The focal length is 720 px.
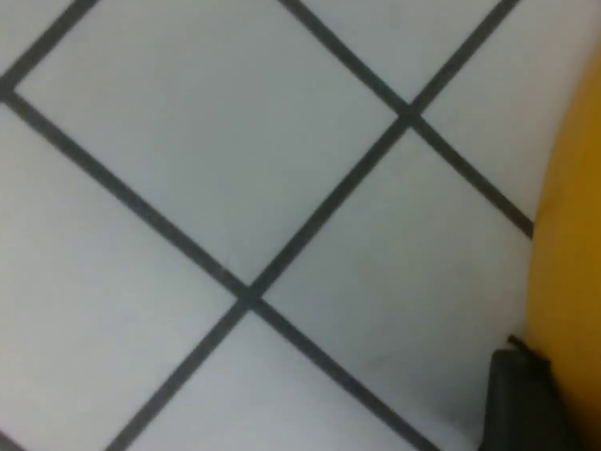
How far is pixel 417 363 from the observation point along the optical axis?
0.129m

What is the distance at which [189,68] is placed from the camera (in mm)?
124

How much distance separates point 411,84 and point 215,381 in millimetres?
63

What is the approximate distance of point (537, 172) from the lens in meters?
0.132

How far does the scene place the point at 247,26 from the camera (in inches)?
4.93

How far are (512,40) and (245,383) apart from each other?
0.259 feet

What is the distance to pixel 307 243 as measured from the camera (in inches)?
4.99

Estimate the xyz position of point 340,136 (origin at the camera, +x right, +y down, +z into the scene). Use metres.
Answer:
(0.007, -0.016, 0.127)

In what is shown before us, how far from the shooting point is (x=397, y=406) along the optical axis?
0.129 metres

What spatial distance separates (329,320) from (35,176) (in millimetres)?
54

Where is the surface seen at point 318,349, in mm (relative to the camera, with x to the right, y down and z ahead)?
(3, 22, 127)

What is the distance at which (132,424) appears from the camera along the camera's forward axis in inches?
4.87

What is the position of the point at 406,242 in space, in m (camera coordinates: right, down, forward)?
(0.019, 0.003, 0.129)

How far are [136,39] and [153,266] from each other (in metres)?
0.038

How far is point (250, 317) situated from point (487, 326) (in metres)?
0.044

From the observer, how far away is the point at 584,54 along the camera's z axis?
0.132 m

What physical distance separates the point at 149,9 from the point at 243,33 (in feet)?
0.052

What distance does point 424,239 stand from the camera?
12.9cm
